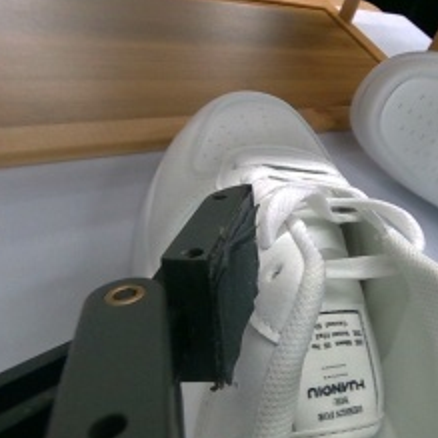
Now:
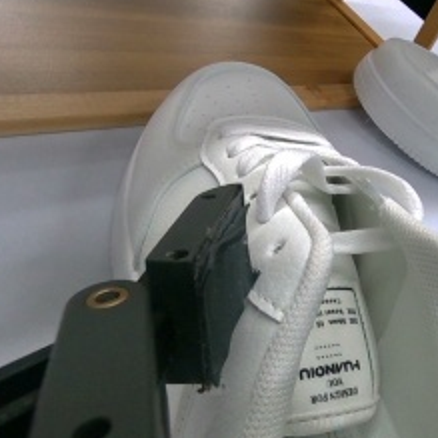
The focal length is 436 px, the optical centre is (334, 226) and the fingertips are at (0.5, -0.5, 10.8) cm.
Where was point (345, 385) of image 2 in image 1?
[350, 403]
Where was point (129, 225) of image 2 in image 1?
[149, 249]
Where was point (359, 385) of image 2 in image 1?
[363, 403]
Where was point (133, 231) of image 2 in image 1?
[153, 255]
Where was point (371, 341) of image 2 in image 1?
[375, 361]
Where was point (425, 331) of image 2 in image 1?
[425, 353]
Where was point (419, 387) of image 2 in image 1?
[420, 405]
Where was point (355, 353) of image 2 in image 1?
[360, 372]
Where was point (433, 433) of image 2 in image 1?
out of view
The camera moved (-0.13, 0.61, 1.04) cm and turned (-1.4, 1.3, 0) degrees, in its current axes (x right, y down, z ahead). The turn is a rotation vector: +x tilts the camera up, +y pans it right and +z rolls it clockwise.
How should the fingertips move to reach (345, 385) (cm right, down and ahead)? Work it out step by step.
In image 1: (350, 403)
Lens distortion: small
Without the rotation = (350, 403) rotated by (1.4, -1.3, 0) degrees = (340, 391)
Disparity in y = 391 − 385 = 6 px, too small to triangulate
Estimated depth ≈ 14.0 cm
Right of the camera = (x − centre x) × depth ÷ focal length = (345 − 334) × 14.0 ÷ 436 = 0.4 cm
Down from the camera = (y − centre y) × depth ÷ focal length = (385 − 226) × 14.0 ÷ 436 = 5.1 cm
From the fingertips = (right, down, depth) − fingertips = (0.4, 5.1, 14.0) − (0.5, -0.5, 10.8) = (-0.1, 5.6, 3.2) cm
Between the fingers? no
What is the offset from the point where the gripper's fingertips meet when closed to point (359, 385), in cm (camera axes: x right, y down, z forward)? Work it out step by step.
In image 1: (363, 403)
Lens distortion: small
Without the rotation = (363, 403) rotated by (1.4, -1.3, 0) degrees = (353, 390)
Disparity in x = 353 − 359 = -6 px, too small to triangulate
Estimated depth ≈ 14.3 cm
Right of the camera = (x − centre x) × depth ÷ focal length = (359 − 334) × 14.3 ÷ 436 = 0.8 cm
Down from the camera = (y − centre y) × depth ÷ focal length = (385 − 226) × 14.3 ÷ 436 = 5.2 cm
From the fingertips = (right, down, depth) − fingertips = (0.8, 5.2, 14.3) − (0.5, -0.5, 10.8) = (0.3, 5.7, 3.5) cm
Between the fingers? no
